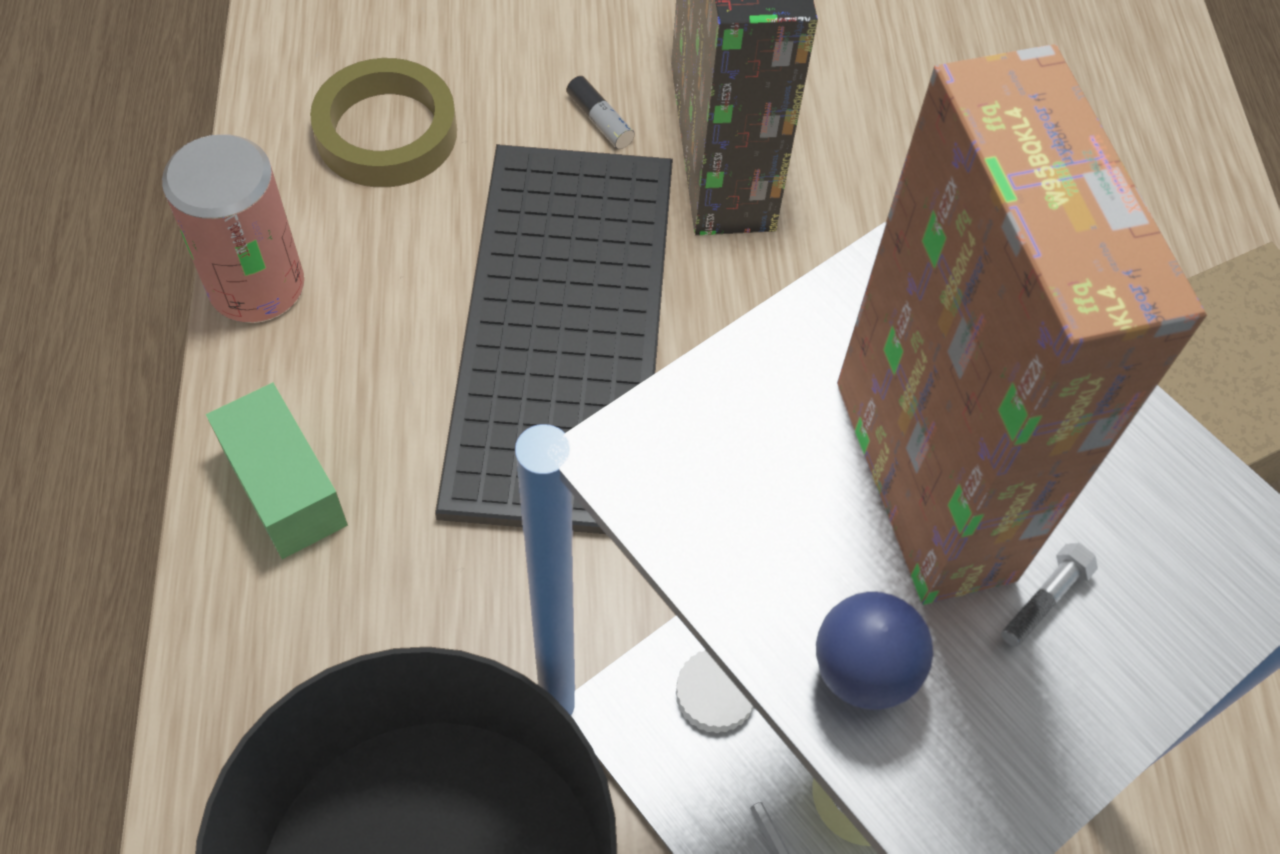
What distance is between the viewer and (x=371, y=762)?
2.544 feet

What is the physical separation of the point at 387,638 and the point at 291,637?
0.188ft

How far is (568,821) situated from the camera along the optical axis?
2.504 feet

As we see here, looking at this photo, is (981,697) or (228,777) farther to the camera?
(228,777)

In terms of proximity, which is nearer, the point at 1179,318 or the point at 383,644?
the point at 1179,318

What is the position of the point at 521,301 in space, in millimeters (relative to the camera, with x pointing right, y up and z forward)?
(-80, 85, 921)

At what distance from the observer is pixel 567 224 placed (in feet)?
3.128

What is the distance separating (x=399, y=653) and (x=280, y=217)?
0.321 meters

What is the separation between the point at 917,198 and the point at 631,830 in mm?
467

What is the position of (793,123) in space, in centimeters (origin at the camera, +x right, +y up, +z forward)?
(9.9, 19.6, 87.8)

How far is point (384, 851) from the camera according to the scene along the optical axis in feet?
2.466

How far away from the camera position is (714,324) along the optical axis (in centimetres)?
93.7

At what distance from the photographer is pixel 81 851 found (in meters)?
1.656

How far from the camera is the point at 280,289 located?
903mm

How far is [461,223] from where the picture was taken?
0.972 metres

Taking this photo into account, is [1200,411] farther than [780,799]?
Yes

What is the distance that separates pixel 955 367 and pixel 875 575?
11.0 cm

